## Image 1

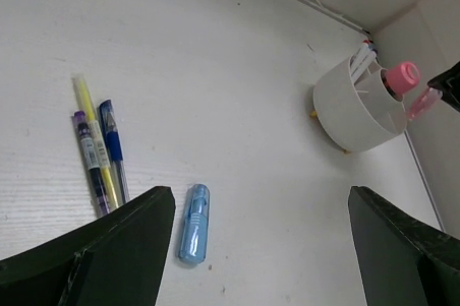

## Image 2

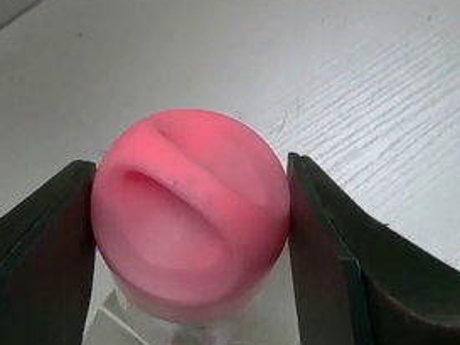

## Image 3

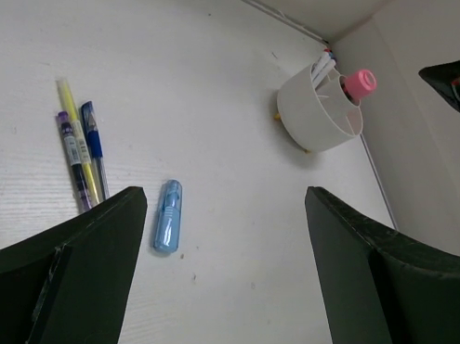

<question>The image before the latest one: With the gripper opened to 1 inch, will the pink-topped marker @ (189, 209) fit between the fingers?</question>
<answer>no</answer>
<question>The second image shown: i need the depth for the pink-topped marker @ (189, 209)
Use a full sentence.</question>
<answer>Along the camera's viewing axis, the pink-topped marker @ (189, 209) is 5.1 inches out.</answer>
